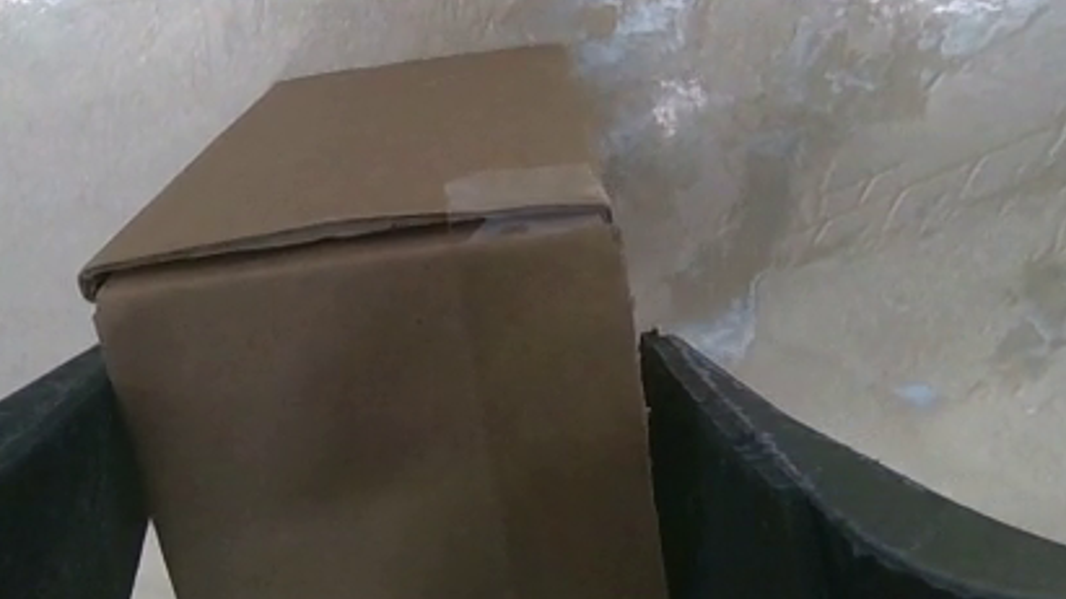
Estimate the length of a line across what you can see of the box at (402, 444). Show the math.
Actual size: about 5.9 cm
Edges: (146, 476), (643, 416)
Apparent size = sqrt((643 - 146)^2 + (476 - 416)^2) = 501 px
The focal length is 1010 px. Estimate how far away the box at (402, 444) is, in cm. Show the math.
Distance from the camera = focal length * actual size / apparent size = 1010 * 5.9 / 501 = 11.9 cm
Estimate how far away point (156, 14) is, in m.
0.206
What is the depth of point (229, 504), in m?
0.120
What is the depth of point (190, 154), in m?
0.215
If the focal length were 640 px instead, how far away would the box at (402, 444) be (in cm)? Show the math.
Distance from the camera = focal length * actual size / apparent size = 640 * 5.9 / 501 = 7.5 cm
